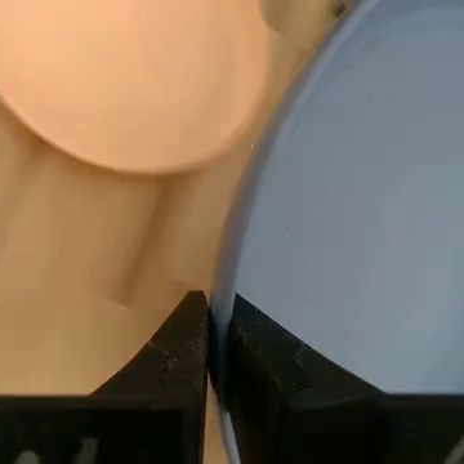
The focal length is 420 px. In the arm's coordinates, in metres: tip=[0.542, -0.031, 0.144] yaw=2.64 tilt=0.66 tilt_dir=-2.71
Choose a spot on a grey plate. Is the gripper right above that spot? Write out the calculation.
Grey plate: pixel (409, 249)
Spot straight below the gripper: (89, 302)
Error right in the image ~ 0.073 m
Error up in the image ~ 0.018 m
Image right, in the arm's axes = (cos(yaw), sin(yaw)) = (cos(2.64), sin(2.64)) = (-0.877, 0.481)
Image up, in the arm's axes = (-sin(yaw), cos(yaw)) = (-0.481, -0.877)
Move = error right * image right + error up * image up = 0.073 * (-0.877, 0.481) + 0.018 * (-0.481, -0.877) = (-0.073, 0.019) m
New position = tip + move = (0.542, -0.031) + (-0.073, 0.019) = (0.469, -0.012) m
Distance to move = sqrt((-0.073)**2 + 0.019**2) = 0.075 m
Lined up (within 0.02 m)? 0.075 >= 0.02, so no
